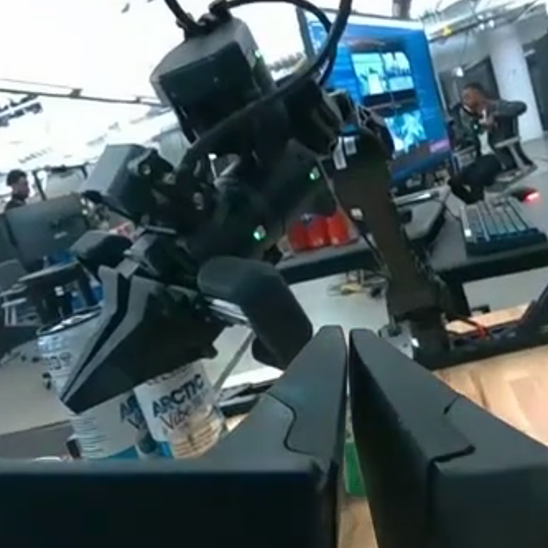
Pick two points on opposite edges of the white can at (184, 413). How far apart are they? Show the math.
Physical span ~ 5.5 cm
Edge pixels: (148, 428), (216, 400)
Span in pixels = sqrt((216 - 148)**2 + (428 - 400)**2) = 74 px
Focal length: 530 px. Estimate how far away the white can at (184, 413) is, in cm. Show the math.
Distance = focal length * physical span / span in pixels = 530 * 5.5 / 74 = 39.4 cm
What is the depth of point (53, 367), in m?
0.396
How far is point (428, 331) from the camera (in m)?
0.817
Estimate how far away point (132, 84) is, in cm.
493.8
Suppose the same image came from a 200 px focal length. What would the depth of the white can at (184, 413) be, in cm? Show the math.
Distance = focal length * physical span / span in pixels = 200 * 5.5 / 74 = 14.9 cm
